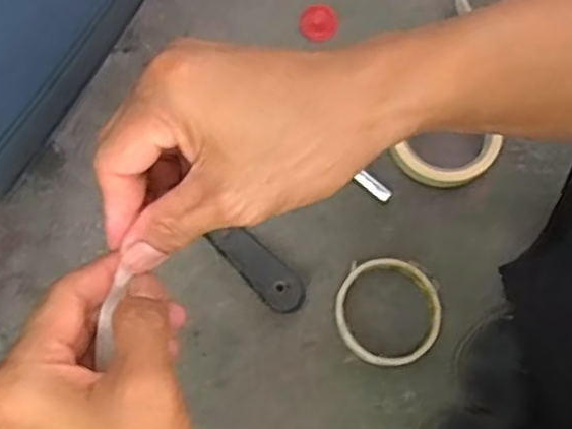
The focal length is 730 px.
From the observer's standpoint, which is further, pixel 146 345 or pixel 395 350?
pixel 395 350

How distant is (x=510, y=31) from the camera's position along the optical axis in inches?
11.59

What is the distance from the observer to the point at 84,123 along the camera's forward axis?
64.2 centimetres

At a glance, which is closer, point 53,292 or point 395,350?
point 53,292

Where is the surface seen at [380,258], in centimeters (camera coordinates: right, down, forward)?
(7.8, 3.6, 59.9)

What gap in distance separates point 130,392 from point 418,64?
0.165m

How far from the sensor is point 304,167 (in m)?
0.282

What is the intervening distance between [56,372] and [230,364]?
0.329 metres

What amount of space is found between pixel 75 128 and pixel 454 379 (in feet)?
1.260

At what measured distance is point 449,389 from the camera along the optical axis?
1.900 ft

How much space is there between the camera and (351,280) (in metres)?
0.594

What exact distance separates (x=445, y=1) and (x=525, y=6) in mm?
404

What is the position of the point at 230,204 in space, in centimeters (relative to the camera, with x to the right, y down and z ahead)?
(-2.2, -0.4, 28.6)

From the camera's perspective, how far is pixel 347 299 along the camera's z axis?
59.8cm

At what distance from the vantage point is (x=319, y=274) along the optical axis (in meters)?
0.610

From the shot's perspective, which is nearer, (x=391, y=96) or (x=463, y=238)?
(x=391, y=96)

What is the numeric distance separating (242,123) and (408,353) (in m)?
0.371

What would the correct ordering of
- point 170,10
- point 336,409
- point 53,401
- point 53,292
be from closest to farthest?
point 53,401, point 53,292, point 336,409, point 170,10

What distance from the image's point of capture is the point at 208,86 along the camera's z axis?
0.271 meters

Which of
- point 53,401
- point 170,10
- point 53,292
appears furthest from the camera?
point 170,10

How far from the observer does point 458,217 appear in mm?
627

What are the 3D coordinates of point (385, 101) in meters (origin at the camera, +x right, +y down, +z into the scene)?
(0.038, -0.044, 0.279)

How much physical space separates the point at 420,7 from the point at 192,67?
18.64 inches
